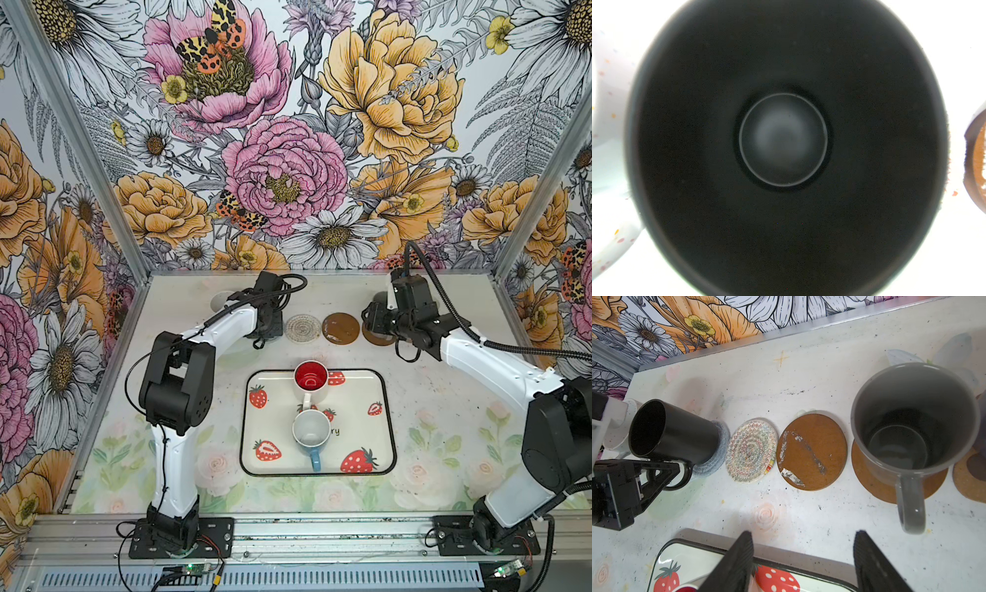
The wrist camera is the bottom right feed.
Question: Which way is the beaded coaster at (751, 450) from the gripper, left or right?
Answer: left

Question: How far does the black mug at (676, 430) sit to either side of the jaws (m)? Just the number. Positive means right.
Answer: -0.182

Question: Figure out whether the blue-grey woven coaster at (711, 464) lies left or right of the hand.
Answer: left

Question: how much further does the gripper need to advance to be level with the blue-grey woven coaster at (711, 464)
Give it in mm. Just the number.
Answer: 225

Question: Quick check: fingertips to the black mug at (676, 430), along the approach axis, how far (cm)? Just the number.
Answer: 18.8

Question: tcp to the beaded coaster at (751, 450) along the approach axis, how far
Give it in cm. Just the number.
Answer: 21.5

